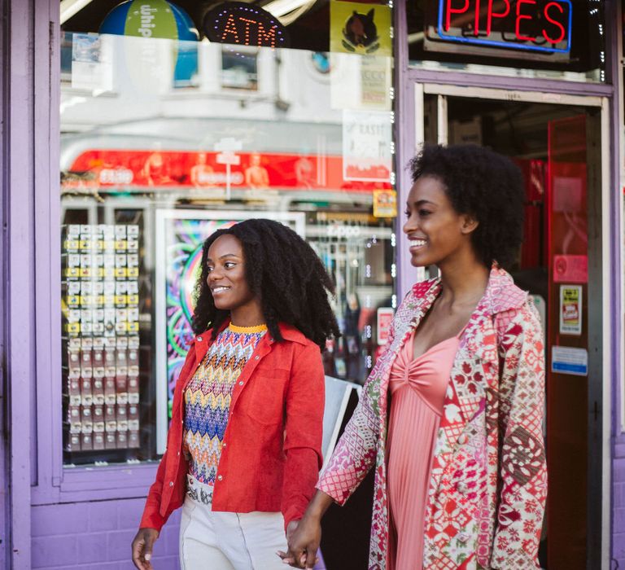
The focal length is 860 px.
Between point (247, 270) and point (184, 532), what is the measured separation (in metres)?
0.91

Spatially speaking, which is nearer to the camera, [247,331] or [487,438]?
[487,438]

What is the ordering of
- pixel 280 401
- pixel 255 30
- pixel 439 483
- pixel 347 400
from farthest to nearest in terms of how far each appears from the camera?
pixel 255 30 > pixel 347 400 > pixel 280 401 > pixel 439 483

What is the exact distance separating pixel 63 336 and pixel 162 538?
1.16 meters

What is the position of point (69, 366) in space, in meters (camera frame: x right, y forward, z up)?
(-1.27, 4.50, -0.42)

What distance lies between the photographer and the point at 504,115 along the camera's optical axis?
7332 mm

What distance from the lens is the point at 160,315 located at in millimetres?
4770

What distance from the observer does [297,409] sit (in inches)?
110

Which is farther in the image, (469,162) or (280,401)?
(280,401)

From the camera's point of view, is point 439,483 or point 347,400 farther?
point 347,400

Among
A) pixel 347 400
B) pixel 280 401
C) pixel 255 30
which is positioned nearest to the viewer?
pixel 280 401

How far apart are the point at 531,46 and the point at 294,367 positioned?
3186 mm

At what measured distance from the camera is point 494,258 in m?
2.42

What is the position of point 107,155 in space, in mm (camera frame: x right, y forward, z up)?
(-1114, 4695, 702)

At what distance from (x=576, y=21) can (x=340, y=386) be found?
2.84 m

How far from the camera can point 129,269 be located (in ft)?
15.4

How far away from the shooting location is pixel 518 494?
2.13 metres

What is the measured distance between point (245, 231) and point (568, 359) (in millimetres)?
3111

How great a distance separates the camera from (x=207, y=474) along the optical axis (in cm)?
280

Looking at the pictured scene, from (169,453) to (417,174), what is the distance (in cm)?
124

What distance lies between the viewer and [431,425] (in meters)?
2.25

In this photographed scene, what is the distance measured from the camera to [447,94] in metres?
5.01

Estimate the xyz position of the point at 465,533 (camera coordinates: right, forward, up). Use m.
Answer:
(0.39, 2.17, -0.63)
